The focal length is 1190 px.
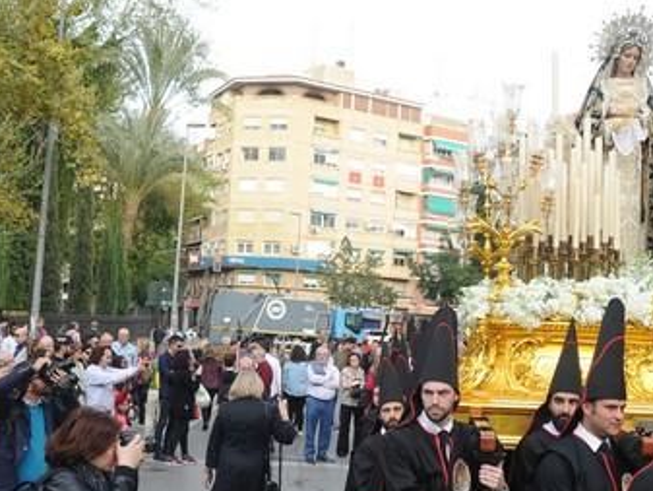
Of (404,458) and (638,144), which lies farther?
(638,144)

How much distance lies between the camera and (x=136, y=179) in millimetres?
50634

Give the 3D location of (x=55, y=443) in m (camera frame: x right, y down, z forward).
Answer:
(-1.17, 0.85, 5.14)

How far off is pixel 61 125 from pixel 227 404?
45.0ft

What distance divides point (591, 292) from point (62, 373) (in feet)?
16.2

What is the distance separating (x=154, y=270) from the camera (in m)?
64.3

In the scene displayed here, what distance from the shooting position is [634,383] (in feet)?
26.8

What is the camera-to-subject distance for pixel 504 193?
896 cm

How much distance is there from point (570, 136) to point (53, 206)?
26.4 meters

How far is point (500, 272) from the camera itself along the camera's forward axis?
8658 mm

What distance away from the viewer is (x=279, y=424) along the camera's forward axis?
10.8 metres

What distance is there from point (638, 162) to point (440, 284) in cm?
3448

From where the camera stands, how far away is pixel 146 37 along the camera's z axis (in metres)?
45.0

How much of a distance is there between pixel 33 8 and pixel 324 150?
59.2 meters

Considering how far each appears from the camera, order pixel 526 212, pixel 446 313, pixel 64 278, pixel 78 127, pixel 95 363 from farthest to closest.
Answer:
1. pixel 64 278
2. pixel 78 127
3. pixel 95 363
4. pixel 526 212
5. pixel 446 313

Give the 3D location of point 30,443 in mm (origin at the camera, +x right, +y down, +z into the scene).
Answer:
(-2539, 1696, 10224)

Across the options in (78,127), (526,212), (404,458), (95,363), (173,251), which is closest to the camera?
(404,458)

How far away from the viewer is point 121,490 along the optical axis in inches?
204

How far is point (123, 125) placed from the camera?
162 ft

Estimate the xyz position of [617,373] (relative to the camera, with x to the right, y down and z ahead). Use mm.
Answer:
(1433, 631, 5825)

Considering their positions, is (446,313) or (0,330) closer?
(446,313)

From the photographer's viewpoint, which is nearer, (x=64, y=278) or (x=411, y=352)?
(x=411, y=352)

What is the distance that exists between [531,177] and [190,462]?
1135 cm
